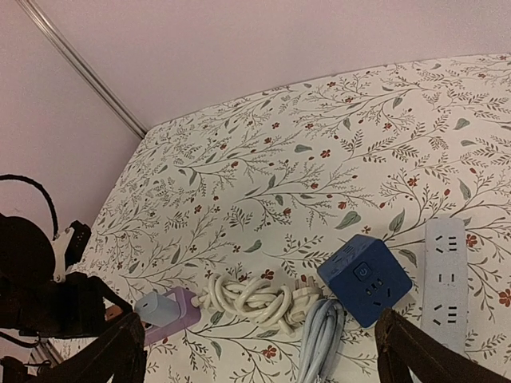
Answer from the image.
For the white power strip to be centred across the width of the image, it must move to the left.
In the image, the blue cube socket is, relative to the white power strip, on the left.
